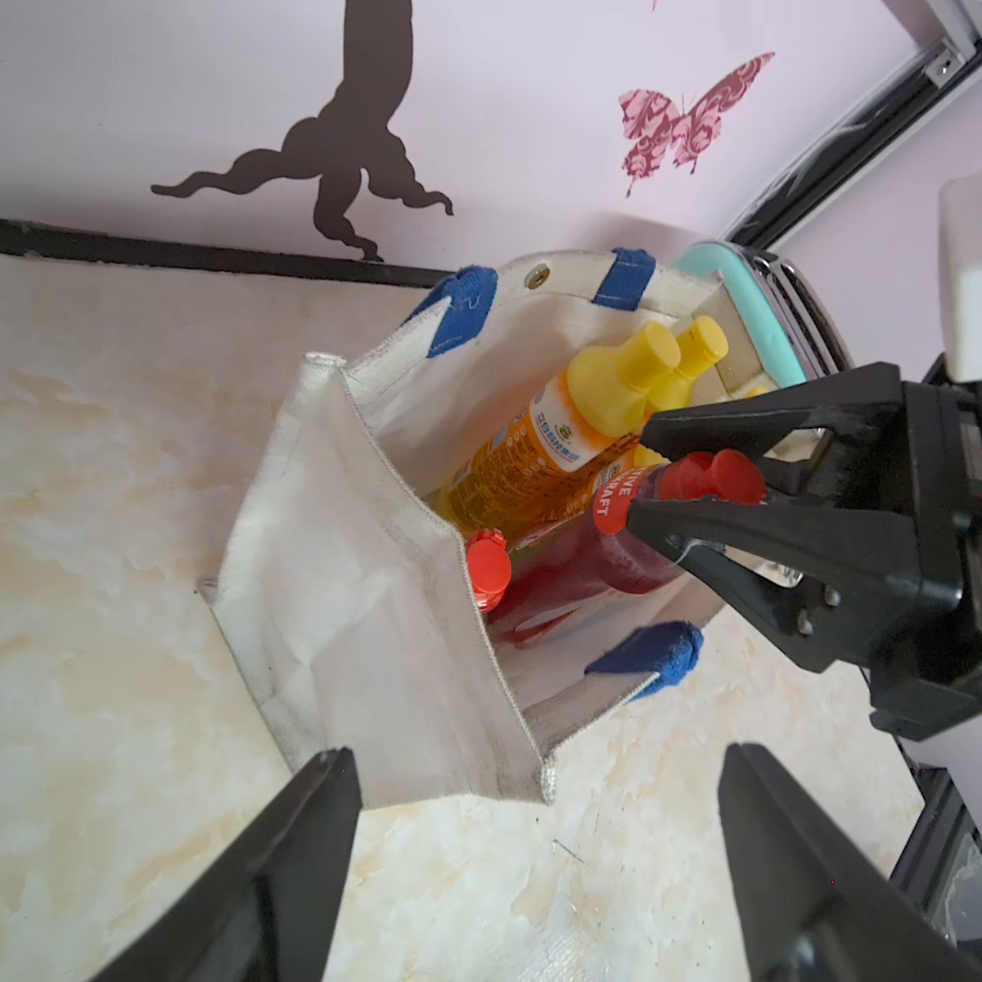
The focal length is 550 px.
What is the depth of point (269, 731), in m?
0.328
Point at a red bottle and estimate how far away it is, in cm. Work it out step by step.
Pixel: (591, 560)
Endpoints: (587, 509), (655, 589)
Apparent span = √((655 - 587)² + (589 - 509)²) = 105 px
Physical span ≈ 4.0 cm
Depth = focal length × physical span / apparent span = 550 × 4.0 / 105 = 21.0 cm
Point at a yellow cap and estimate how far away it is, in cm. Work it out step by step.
Pixel: (613, 376)
Endpoints: (573, 404), (679, 360)
Apparent span = √((679 - 573)² + (404 - 360)²) = 115 px
Physical span ≈ 6.3 cm
Depth = focal length × physical span / apparent span = 550 × 6.3 / 115 = 30.1 cm
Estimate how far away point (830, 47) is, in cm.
59.7
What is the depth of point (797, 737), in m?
0.605
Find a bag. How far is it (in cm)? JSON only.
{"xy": [373, 669], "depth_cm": 23.2}
